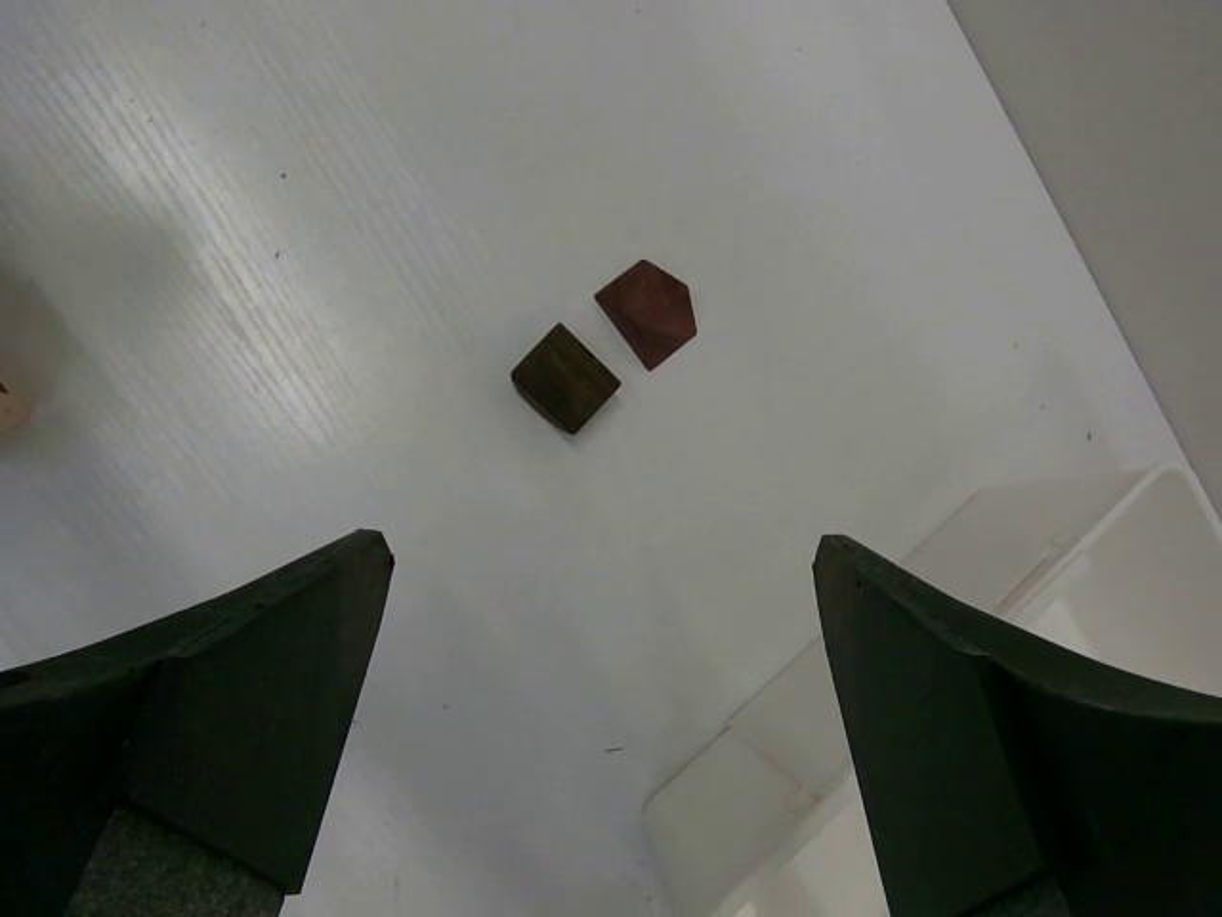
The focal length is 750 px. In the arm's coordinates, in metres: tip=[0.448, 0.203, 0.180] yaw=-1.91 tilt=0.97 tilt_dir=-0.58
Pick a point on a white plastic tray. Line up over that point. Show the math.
White plastic tray: at (1146, 554)
Where the gripper would land: (487, 524)
Gap right in the picture: about 0.297 m
Gap up in the picture: about -0.016 m
Picture right, in the arm's axes = (cos(yaw), sin(yaw)) = (cos(-1.91), sin(-1.91)) = (-0.333, -0.943)
Picture up, in the arm's axes = (-sin(yaw), cos(yaw)) = (0.943, -0.333)
Move = gap right * picture right + gap up * picture up = 0.297 * (-0.333, -0.943) + (-0.016) * (0.943, -0.333) = (-0.114, -0.275) m
Target = tip + move = (0.448, 0.203) + (-0.114, -0.275) = (0.334, -0.072) m
Distance to move = sqrt((-0.114)^2 + (-0.275)^2) = 0.298 m
Lined up already (within 0.02 m)? 0.298 >= 0.02, so no
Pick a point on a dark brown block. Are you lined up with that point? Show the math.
Dark brown block: at (566, 379)
Where the gripper would land: (487, 524)
Gap right in the picture: about 0.027 m
Gap up in the picture: about 0.057 m
Picture right, in the arm's axes = (cos(yaw), sin(yaw)) = (cos(-1.91), sin(-1.91)) = (-0.333, -0.943)
Picture up, in the arm's axes = (-sin(yaw), cos(yaw)) = (0.943, -0.333)
Move = gap right * picture right + gap up * picture up = 0.027 * (-0.333, -0.943) + 0.057 * (0.943, -0.333) = (0.045, -0.044) m
Target = tip + move = (0.448, 0.203) + (0.045, -0.044) = (0.493, 0.159) m
Distance to move = sqrt(0.045^2 + (-0.044)^2) = 0.063 m
Lined up (within 0.02 m)? 0.063 >= 0.02, so no
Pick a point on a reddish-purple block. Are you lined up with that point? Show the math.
Reddish-purple block: at (646, 312)
Where the gripper would land: (487, 524)
Gap right in the picture: about 0.062 m
Gap up in the picture: about 0.088 m
Picture right, in the arm's axes = (cos(yaw), sin(yaw)) = (cos(-1.91), sin(-1.91)) = (-0.333, -0.943)
Picture up, in the arm's axes = (-sin(yaw), cos(yaw)) = (0.943, -0.333)
Move = gap right * picture right + gap up * picture up = 0.062 * (-0.333, -0.943) + 0.088 * (0.943, -0.333) = (0.062, -0.088) m
Target = tip + move = (0.448, 0.203) + (0.062, -0.088) = (0.510, 0.115) m
Distance to move = sqrt(0.062^2 + (-0.088)^2) = 0.108 m
Lined up (within 0.02 m)? 0.108 >= 0.02, so no
